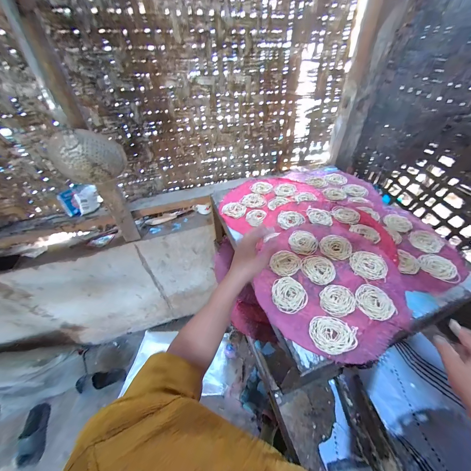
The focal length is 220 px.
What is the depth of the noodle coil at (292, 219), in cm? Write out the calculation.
Opposite edges: (277, 220), (305, 220)
Actual span ≈ 8.5 cm
Span in the image = 305 - 277 = 28 px
Distance = focal length · actual span / span in the image = 220 · 8.5 / 28 = 66.8 cm
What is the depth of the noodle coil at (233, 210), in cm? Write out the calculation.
Opposite edges: (220, 210), (246, 210)
Actual span ≈ 8.3 cm
Span in the image = 246 - 220 = 26 px
Distance = focal length · actual span / span in the image = 220 · 8.3 / 26 = 70.2 cm
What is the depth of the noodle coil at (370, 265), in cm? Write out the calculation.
Opposite edges: (349, 265), (387, 265)
Actual span ≈ 9.1 cm
Span in the image = 387 - 349 = 38 px
Distance = focal length · actual span / span in the image = 220 · 9.1 / 38 = 52.7 cm
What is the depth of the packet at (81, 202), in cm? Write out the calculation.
Opposite edges: (61, 205), (98, 193)
Actual span ≈ 14.8 cm
Span in the image = √((98 - 61)² + (205 - 193)²) = 39 px
Distance = focal length · actual span / span in the image = 220 · 14.8 / 39 = 83.5 cm
